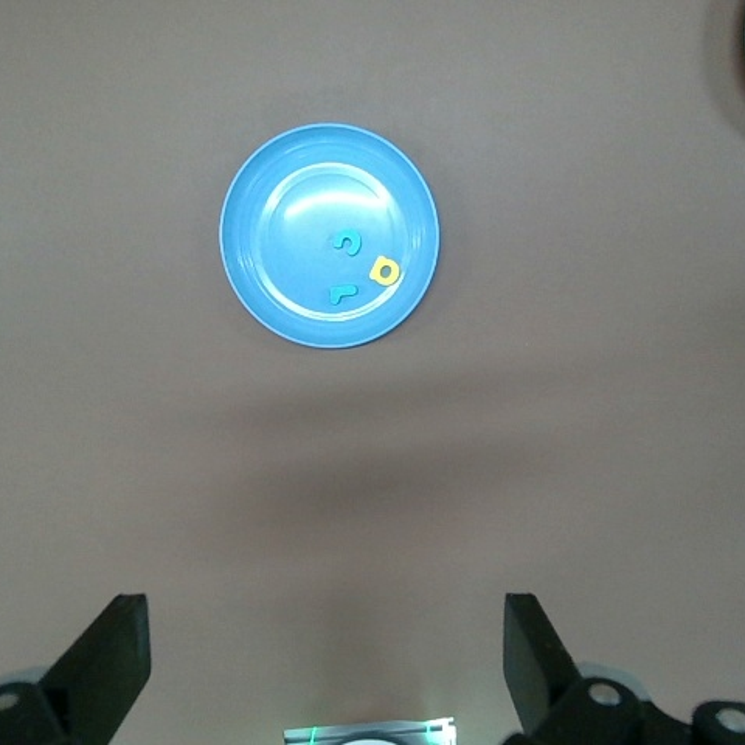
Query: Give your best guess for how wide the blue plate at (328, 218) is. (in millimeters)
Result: Best guess: 196 mm.
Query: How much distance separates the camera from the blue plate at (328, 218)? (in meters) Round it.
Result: 0.55 m from the camera.
